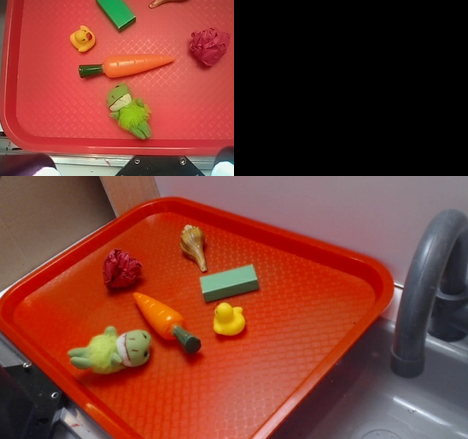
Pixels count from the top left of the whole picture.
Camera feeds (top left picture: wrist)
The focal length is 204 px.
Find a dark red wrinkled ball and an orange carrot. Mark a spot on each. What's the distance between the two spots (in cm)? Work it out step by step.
Dark red wrinkled ball: pixel (210, 46), depth ≈ 26.5 cm
Orange carrot: pixel (128, 66), depth ≈ 27.5 cm
Offset in the image plane ≈ 11.2 cm
Depth offset = 27.5 − 26.5 = 1.0 cm
Distance = √(offset in the image plane² + depth offset²) = √(11.2² + 1.0²) = 11.2 cm
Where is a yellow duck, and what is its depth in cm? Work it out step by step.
Position in the image: (83, 39)
Edges: (74, 47), (91, 31)
Size in pixels = √((91 − 74)² + (47 − 31)²) = 23 px
Real size ≈ 3.3 cm
Depth = focal length × real size / size in pixels = 204 × 3.3 / 23 = 29.3 cm
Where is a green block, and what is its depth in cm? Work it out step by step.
Position in the image: (115, 7)
Edges: (106, 15), (123, 1)
Size in pixels = √((123 − 106)² + (15 − 1)²) = 22 px
Real size ≈ 3.2 cm
Depth = focal length × real size / size in pixels = 204 × 3.2 / 22 = 29.7 cm
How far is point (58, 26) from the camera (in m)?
0.30
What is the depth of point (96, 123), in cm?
28.4
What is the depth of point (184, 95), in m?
0.28
